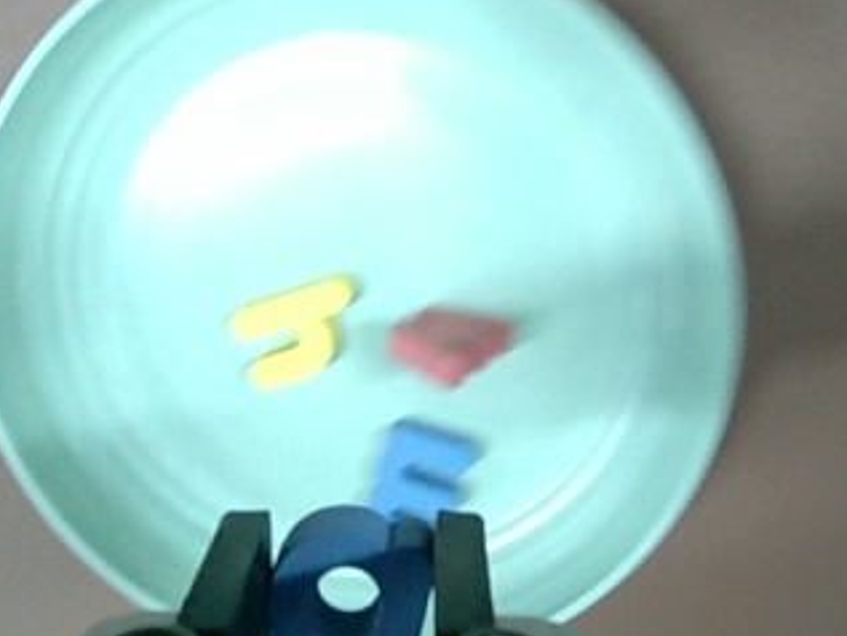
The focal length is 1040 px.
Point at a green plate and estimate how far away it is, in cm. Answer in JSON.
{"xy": [86, 94], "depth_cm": 27.0}
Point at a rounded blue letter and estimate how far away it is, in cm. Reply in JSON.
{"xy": [343, 623], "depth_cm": 15.0}
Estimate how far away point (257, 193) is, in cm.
27.8
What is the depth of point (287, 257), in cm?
28.0
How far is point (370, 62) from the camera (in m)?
0.265
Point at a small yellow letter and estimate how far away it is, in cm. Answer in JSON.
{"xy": [295, 322], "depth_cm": 28.1}
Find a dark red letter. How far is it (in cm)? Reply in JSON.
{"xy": [452, 343], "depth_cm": 27.3}
